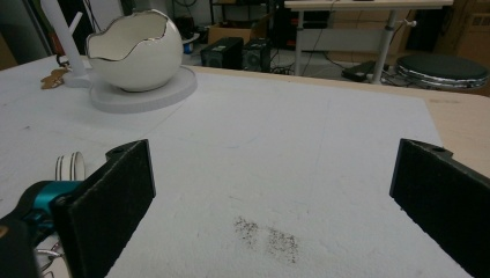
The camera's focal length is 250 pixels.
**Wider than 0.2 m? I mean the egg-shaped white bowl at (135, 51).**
no

